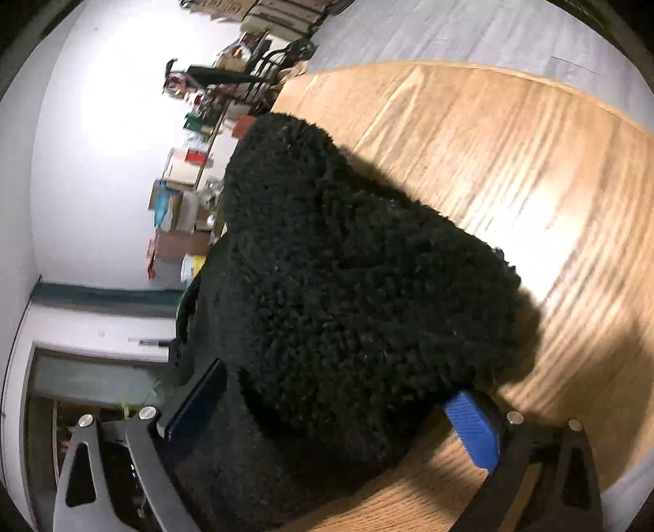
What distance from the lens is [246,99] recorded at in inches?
64.90

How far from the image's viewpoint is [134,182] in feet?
6.357

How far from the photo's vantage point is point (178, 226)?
2079 millimetres

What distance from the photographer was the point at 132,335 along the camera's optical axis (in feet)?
7.203

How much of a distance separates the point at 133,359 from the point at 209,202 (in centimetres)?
188.0

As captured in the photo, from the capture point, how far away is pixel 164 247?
89.20 inches

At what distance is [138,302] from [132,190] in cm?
133.8

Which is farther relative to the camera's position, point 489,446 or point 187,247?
point 187,247

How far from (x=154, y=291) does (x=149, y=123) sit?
1955mm

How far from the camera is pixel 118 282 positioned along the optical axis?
238.1 centimetres

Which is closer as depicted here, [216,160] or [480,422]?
[480,422]

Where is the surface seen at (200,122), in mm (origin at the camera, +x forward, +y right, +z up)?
(1843, -1143, 1331)

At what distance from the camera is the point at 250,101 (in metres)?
1.675

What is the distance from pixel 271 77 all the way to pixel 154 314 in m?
2.819

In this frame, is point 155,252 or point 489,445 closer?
point 489,445

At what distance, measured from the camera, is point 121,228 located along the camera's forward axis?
210.1 centimetres

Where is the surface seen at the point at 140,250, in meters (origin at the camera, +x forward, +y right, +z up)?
(2.335, -2.134, 0.222)

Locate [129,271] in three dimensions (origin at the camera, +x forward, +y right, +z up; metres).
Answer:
(2.393, -2.379, -0.014)

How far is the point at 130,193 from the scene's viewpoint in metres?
1.969

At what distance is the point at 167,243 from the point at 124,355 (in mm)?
1326

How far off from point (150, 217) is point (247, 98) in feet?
5.196
